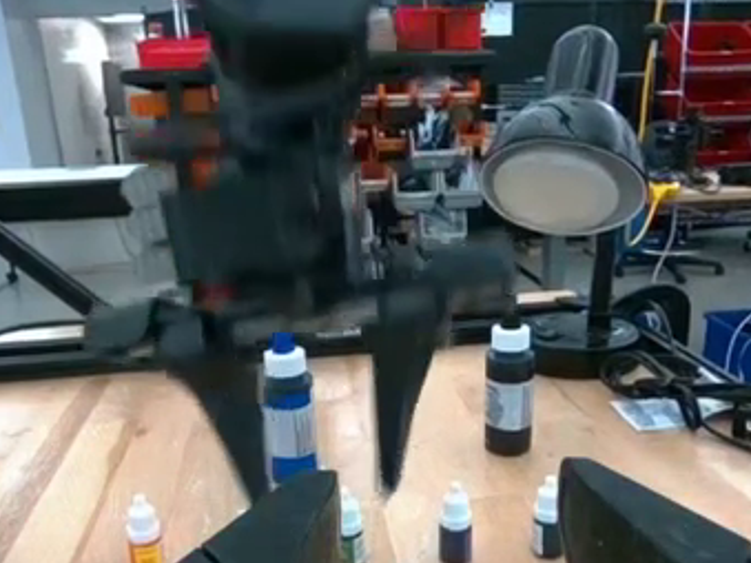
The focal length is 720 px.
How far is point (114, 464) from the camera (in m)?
0.555
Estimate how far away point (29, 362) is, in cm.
74.2
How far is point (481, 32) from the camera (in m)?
2.296
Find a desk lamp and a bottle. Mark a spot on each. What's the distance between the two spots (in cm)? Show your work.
Desk lamp: at (563, 169), depth ≈ 53.7 cm
Bottle: at (508, 357), depth ≈ 51.6 cm
Difference in the image plane ≈ 14.9 cm
Depth difference = 53.7 - 51.6 = 2.1 cm
Distance = sqrt(difference in the image plane^2 + depth difference^2) = sqrt(14.9^2 + 2.1^2) = 15.0 cm
